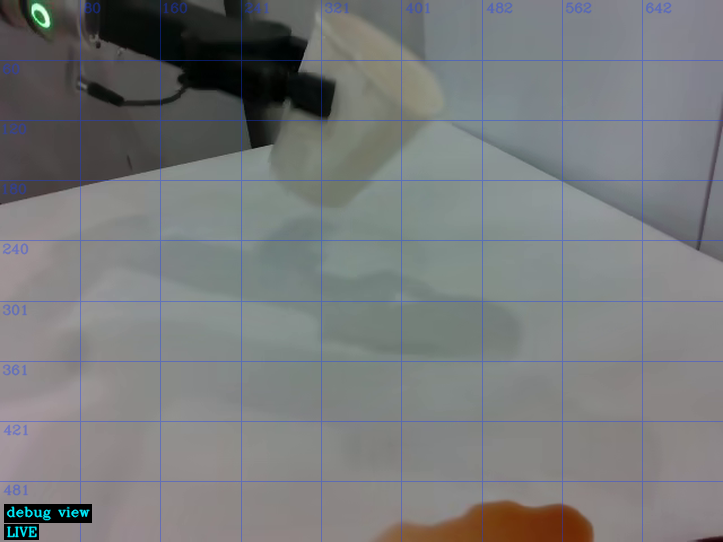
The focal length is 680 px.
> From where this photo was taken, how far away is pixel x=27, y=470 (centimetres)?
38.2
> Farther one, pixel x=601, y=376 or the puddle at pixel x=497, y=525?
pixel x=601, y=376
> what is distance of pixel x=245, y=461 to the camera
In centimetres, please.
37.7
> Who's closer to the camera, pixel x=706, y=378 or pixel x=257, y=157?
pixel x=706, y=378
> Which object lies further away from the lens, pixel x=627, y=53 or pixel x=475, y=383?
pixel x=627, y=53
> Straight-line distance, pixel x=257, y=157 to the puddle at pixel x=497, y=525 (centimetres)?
54.8
